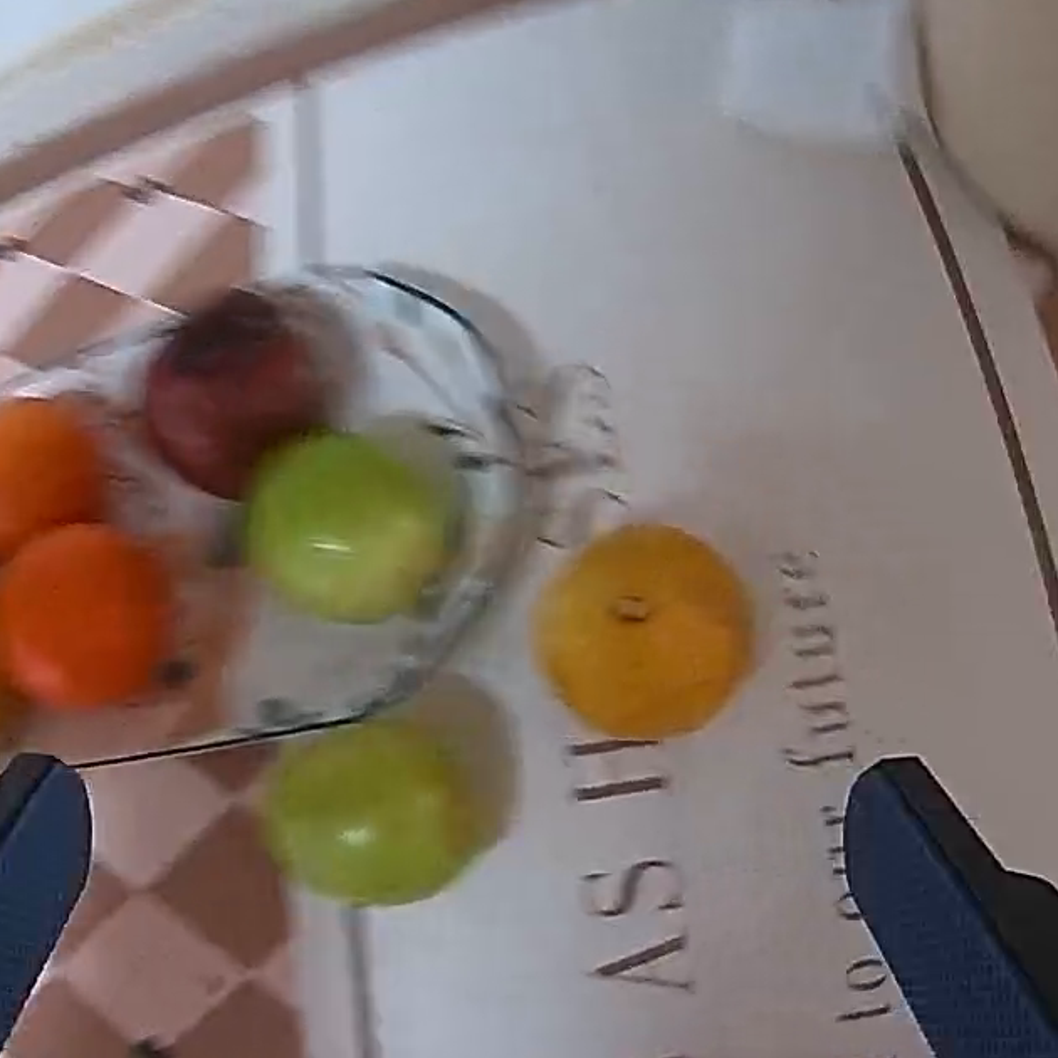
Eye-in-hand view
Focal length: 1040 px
Input: With the yellow fruit @ 644,628 as the goal, is the required motion of the green apple @ 346,528 to the left or to the right in the image?
Output: Right
Input: In this gripper camera view, is the green apple @ 346,528 narrow enough to fit between fingers that open to 9 cm? Answer yes or no.
Output: Yes
Input: To get the dark red apple @ 237,385 over to the yellow fruit @ 644,628, would it have to go right or left in the image?
Output: Right
Input: Image-space vertical direction needed to move the dark red apple @ 237,385 onto the yellow fruit @ 644,628: up or down?
Output: Down
